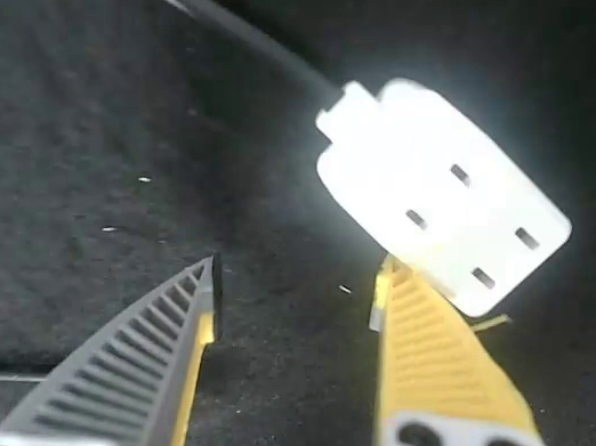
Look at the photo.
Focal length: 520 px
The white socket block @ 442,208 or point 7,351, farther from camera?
Point 7,351.

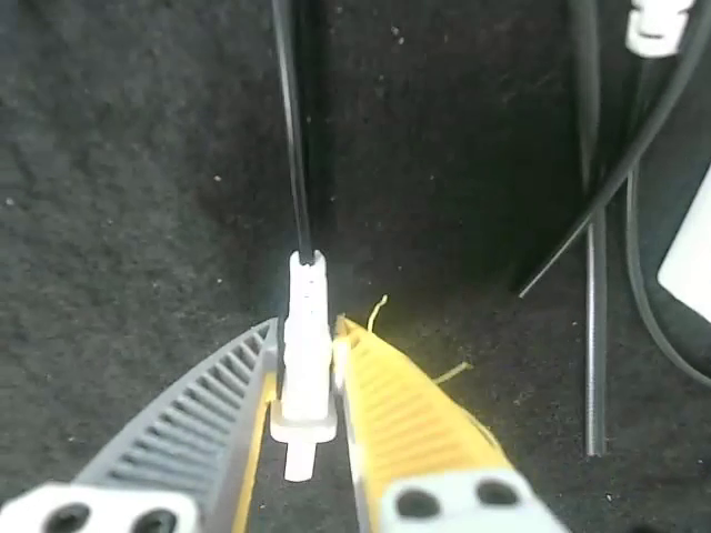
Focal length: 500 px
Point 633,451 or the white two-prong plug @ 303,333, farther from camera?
Point 633,451.

